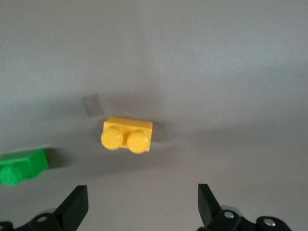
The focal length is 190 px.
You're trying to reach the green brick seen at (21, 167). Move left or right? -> left
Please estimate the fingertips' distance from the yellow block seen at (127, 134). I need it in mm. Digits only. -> 89
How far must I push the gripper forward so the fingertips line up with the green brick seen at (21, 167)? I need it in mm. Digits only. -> 68
